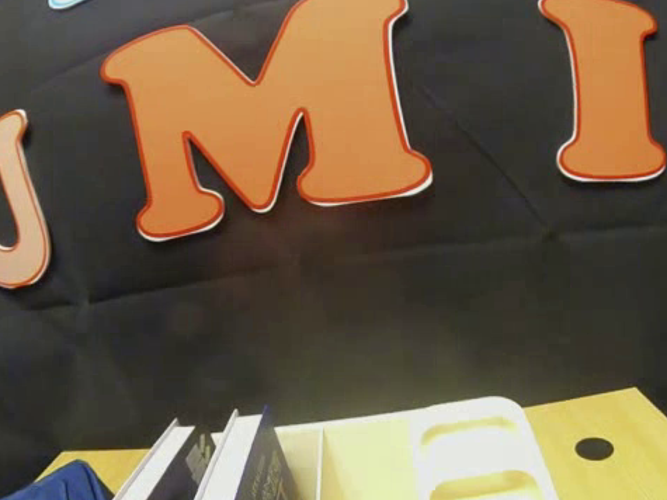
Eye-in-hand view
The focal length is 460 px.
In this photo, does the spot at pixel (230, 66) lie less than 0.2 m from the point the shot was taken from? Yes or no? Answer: no
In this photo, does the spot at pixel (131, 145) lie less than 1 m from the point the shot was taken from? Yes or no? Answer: yes
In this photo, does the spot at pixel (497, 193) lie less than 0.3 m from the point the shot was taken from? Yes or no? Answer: no
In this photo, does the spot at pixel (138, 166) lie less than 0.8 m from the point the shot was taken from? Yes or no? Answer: yes
